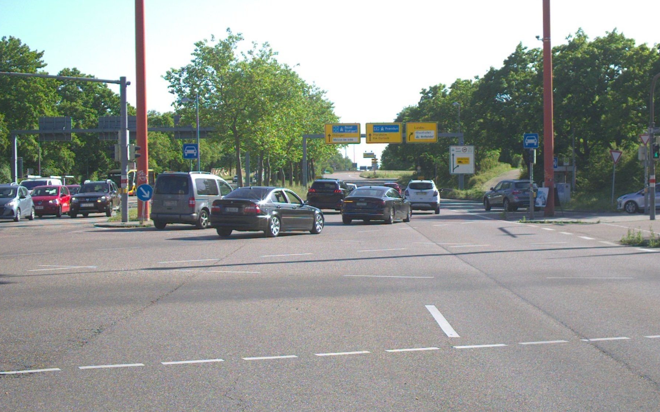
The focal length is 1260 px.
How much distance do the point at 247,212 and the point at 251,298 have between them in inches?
659

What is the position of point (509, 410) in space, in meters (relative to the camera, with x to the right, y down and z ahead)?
(1.24, 1.40, 8.72)

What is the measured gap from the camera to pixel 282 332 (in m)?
12.9

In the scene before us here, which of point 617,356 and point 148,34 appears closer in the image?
point 617,356

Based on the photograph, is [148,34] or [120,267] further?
[148,34]

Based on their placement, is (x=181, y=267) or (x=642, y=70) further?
(x=642, y=70)

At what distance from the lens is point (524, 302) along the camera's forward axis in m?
16.1

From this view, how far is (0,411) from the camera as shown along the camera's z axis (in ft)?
28.4

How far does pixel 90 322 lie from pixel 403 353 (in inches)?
158

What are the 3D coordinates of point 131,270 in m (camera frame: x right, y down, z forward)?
(-3.36, 1.10, 21.29)

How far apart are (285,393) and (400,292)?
8232 mm

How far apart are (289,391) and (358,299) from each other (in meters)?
6.90

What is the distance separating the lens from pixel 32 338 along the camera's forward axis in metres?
12.4

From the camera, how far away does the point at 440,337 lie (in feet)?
41.9

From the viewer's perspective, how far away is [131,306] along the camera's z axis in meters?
15.6

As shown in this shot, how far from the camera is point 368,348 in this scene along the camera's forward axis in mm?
11831

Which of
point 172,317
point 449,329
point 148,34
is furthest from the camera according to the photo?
point 148,34

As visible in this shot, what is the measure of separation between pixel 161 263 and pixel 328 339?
1119 centimetres

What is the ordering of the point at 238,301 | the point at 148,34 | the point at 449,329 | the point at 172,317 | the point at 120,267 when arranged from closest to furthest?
the point at 449,329 < the point at 172,317 < the point at 238,301 < the point at 120,267 < the point at 148,34

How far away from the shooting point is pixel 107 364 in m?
10.8

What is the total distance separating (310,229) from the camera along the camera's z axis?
35.9 metres

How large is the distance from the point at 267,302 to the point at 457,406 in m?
7.35

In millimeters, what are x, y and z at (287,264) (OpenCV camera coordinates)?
(-774, 1062, 23093)
